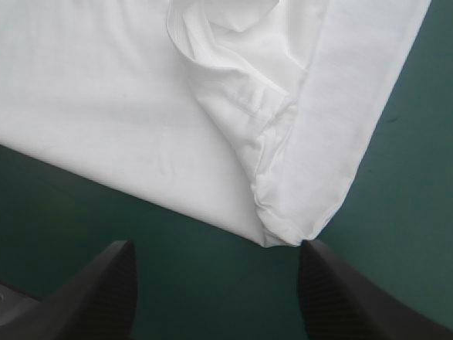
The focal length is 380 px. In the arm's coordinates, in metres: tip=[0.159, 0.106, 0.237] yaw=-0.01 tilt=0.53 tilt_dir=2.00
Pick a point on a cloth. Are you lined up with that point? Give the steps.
Cloth: at (76, 84)
Where the gripper would land: (262, 238)
Offset right in the picture: about -0.151 m
Offset up in the picture: about 0.118 m
Picture right, in the arm's axes = (cos(yaw), sin(yaw)) = (cos(-0.01), sin(-0.01)) = (1.000, -0.010)
Picture up, in the arm's axes = (-sin(yaw), cos(yaw)) = (0.010, 1.000)
Move = offset right * picture right + offset up * picture up = -0.151 * (1.000, -0.010) + 0.118 * (0.010, 1.000) = (-0.150, 0.120) m
Target = tip + move = (0.159, 0.106) + (-0.150, 0.120) = (0.009, 0.226) m
Length of the move = sqrt((-0.150)^2 + 0.120^2) = 0.192 m
Lined up (within 0.02 m)? 0.192 >= 0.02, so no
